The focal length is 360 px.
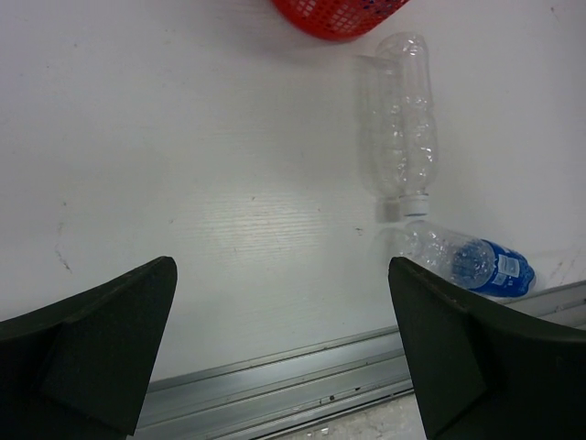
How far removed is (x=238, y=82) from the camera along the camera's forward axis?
0.385 meters

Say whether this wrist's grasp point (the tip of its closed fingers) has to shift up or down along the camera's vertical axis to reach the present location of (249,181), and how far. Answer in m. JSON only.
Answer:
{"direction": "up", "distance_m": 0.062}

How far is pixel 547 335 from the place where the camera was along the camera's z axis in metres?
0.065

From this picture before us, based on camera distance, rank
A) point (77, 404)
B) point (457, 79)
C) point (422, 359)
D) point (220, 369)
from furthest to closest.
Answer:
point (457, 79), point (220, 369), point (422, 359), point (77, 404)

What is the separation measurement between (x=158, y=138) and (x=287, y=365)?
26.2 centimetres

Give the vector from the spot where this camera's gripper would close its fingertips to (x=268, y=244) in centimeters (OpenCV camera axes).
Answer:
(-2.2, 0.4, 22.6)

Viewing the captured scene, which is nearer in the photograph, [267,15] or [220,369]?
[220,369]

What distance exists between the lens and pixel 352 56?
44.0 cm

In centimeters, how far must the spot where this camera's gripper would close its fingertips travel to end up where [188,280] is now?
22.0

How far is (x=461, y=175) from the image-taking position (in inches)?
18.83

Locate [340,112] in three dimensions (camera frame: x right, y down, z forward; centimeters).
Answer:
(5.3, -13.4, 42.5)

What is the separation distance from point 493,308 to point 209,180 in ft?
1.022

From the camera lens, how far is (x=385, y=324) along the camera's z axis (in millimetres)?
412

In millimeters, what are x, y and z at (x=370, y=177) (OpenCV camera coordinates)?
(90, -57, 428)

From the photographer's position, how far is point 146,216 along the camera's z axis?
337 mm

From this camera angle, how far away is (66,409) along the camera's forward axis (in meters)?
0.080

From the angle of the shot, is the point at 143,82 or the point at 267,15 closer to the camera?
the point at 143,82

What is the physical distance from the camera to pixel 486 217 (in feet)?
1.590

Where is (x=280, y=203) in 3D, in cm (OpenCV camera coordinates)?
(-1.6, -2.3, 38.5)

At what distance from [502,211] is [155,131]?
1.500 feet

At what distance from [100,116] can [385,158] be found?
31.3 cm

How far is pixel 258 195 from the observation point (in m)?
0.377

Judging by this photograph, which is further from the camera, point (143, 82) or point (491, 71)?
point (491, 71)

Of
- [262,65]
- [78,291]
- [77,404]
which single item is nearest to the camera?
[77,404]

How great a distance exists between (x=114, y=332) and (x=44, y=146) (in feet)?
0.958

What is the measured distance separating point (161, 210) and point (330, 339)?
221 mm

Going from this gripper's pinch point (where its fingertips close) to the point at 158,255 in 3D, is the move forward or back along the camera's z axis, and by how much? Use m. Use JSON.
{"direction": "forward", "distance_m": 0.187}
